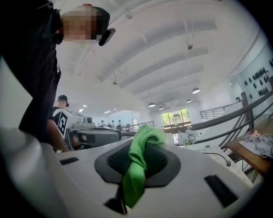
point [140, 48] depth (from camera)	1.8 meters
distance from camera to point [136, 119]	5.4 meters
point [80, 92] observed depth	2.3 meters
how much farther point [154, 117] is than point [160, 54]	3.7 meters
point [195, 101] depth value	4.6 meters
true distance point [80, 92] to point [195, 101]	8.1 meters
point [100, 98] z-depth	3.1 meters
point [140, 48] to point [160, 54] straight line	1.0 meters
